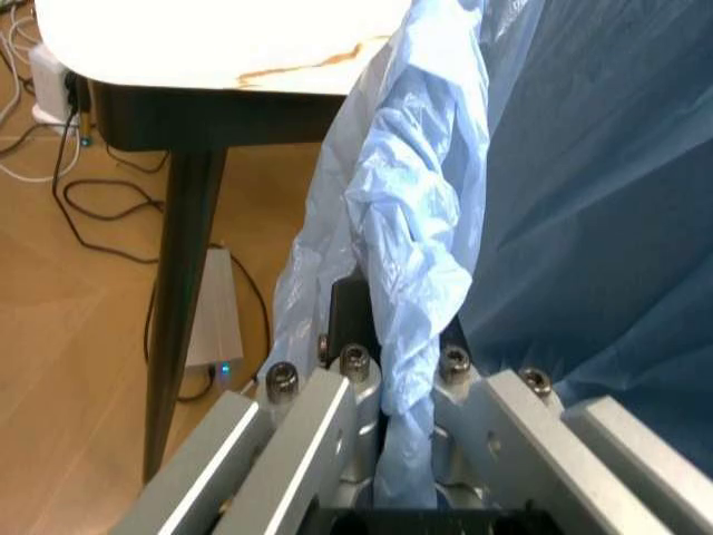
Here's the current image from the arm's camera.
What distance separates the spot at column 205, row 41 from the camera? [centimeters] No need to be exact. 20 cm
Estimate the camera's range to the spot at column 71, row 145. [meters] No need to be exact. 0.98 m
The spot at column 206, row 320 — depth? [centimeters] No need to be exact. 89 cm
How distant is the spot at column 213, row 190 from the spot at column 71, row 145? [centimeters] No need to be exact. 93 cm
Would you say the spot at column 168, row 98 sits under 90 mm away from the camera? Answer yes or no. no
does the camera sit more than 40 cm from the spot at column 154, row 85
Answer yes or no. no
